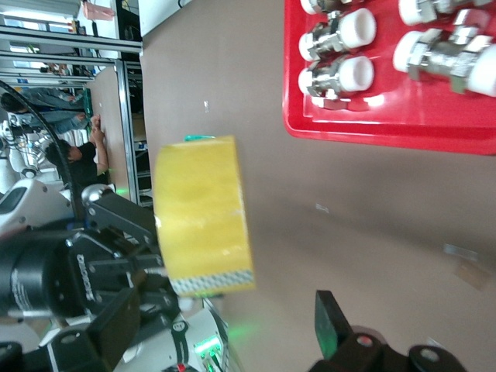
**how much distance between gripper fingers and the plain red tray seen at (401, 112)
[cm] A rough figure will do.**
32

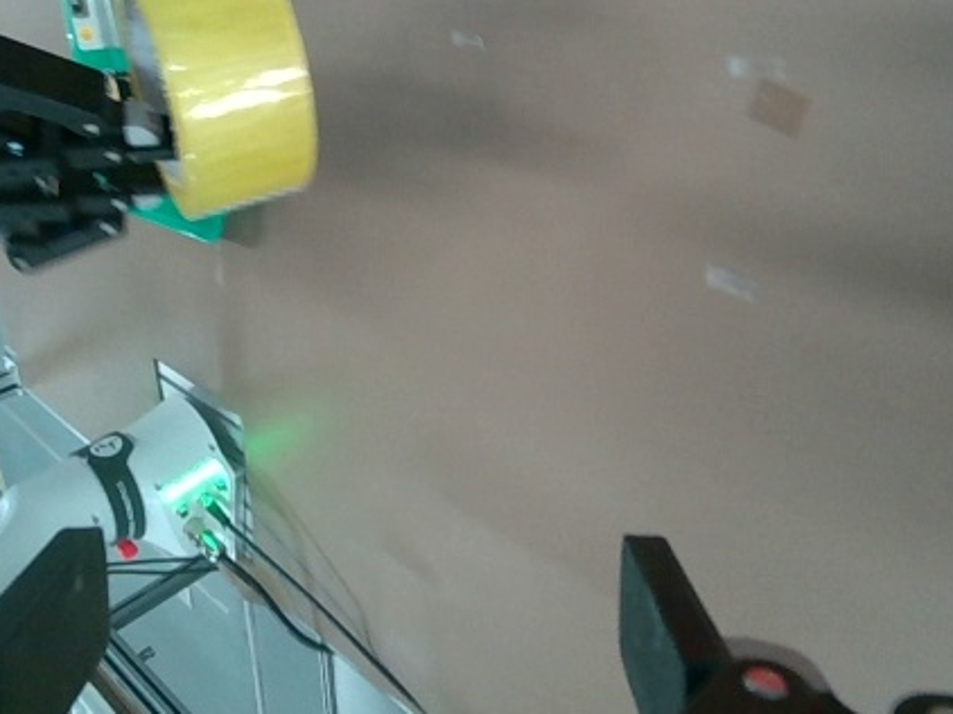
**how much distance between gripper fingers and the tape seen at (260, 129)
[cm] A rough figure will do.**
27

